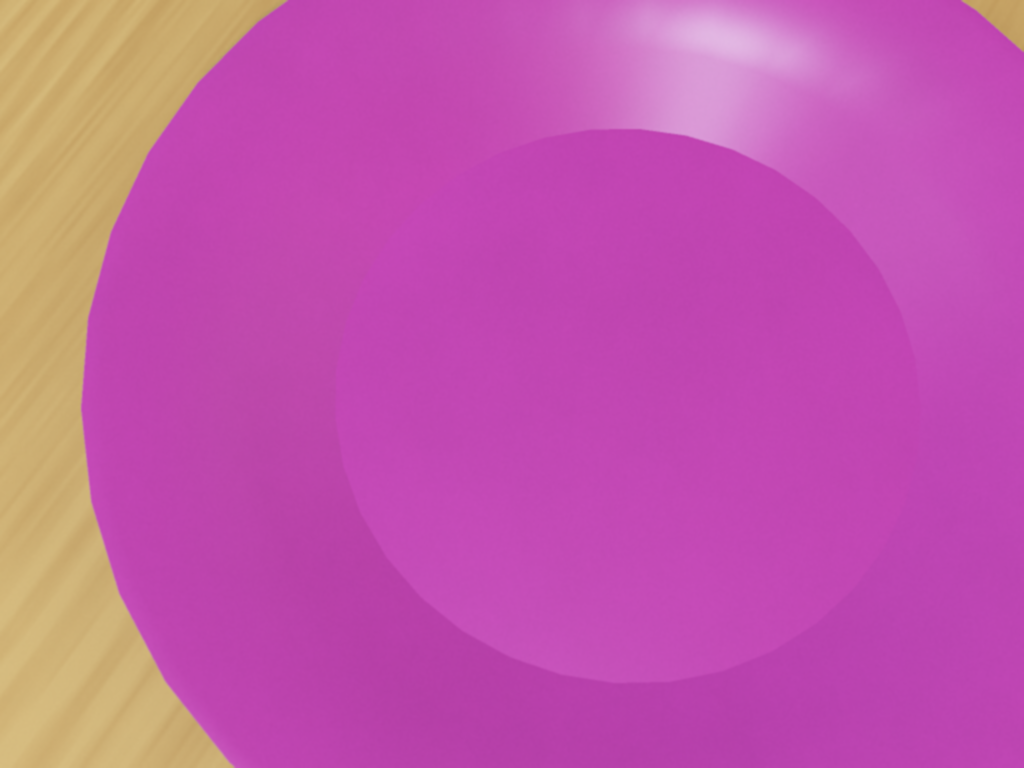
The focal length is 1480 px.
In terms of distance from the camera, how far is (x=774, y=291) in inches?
10.42

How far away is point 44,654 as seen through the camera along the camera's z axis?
0.247 m

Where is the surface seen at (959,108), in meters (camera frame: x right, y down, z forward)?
(0.079, -0.049, 0.263)

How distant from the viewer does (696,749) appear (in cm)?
23.3

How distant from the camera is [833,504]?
0.252m

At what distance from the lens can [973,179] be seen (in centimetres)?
26.2

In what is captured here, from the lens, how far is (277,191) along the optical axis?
26.1 cm

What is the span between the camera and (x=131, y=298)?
0.246m

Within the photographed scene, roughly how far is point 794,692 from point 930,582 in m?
0.029

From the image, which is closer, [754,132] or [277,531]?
[277,531]

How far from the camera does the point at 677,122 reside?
0.275 metres

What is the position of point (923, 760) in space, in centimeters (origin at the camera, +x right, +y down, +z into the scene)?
(6.3, 5.7, 22.6)

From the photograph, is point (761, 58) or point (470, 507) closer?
point (470, 507)

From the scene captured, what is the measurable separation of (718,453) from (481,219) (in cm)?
6.0

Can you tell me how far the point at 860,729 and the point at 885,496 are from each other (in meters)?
0.042

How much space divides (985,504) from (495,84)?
0.374ft

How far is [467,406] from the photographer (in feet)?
0.844

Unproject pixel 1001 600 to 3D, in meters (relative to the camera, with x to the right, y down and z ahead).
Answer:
(0.078, 0.035, 0.237)

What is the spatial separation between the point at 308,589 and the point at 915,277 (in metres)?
0.119

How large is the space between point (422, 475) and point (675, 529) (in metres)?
0.044

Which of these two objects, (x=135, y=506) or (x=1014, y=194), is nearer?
(x=135, y=506)
